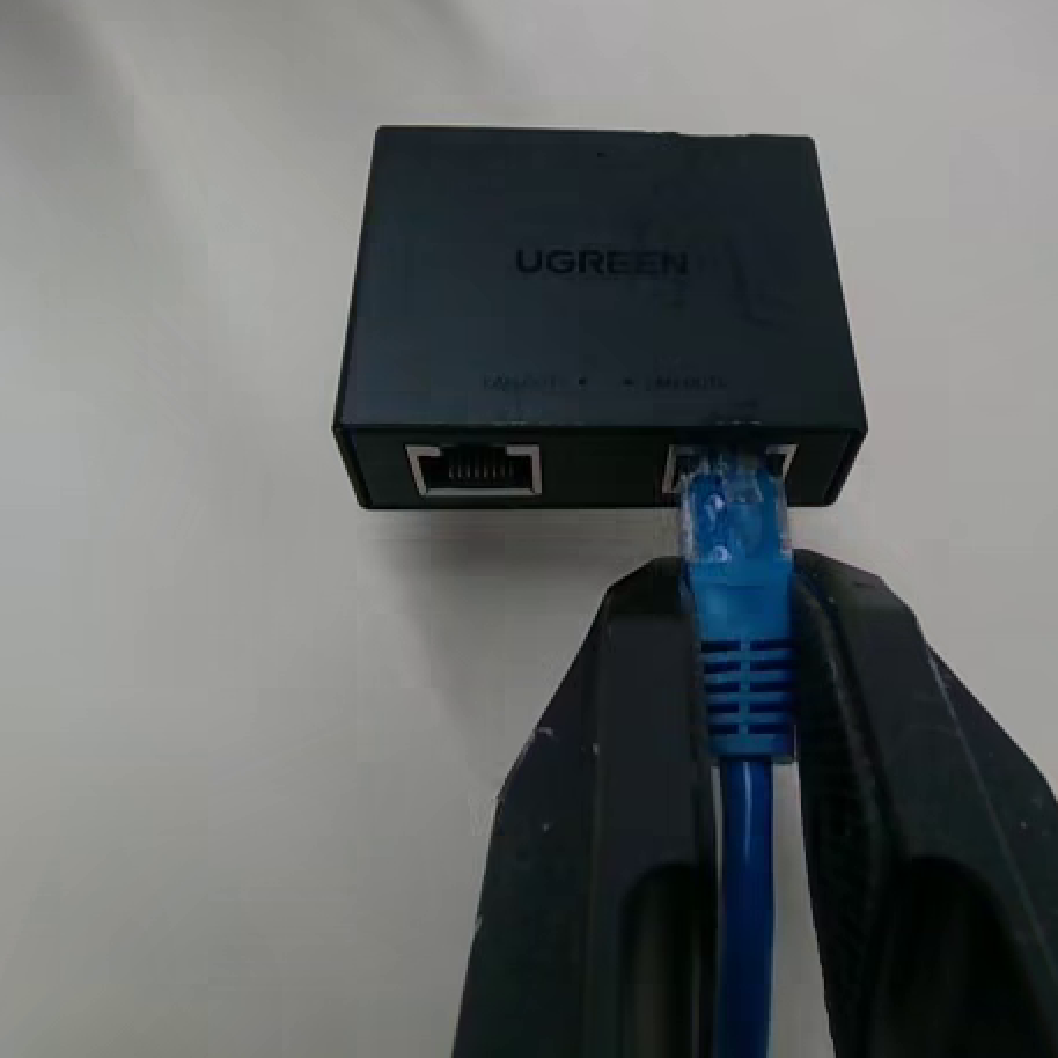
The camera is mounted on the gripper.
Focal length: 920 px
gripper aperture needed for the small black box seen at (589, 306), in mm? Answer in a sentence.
The small black box seen at (589, 306) measures 55 mm across.

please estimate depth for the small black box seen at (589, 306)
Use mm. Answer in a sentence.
Measured from the camera, the small black box seen at (589, 306) is 102 mm away.

